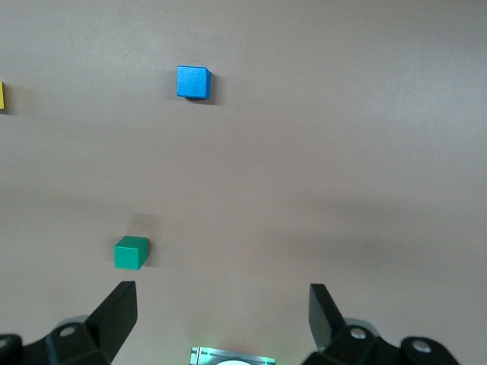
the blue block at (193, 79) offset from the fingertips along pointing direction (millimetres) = 352
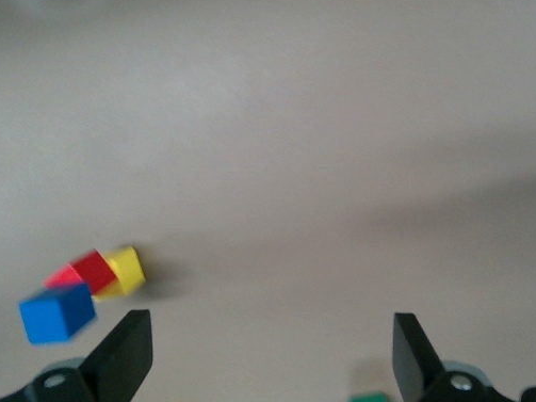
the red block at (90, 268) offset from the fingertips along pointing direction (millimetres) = 329
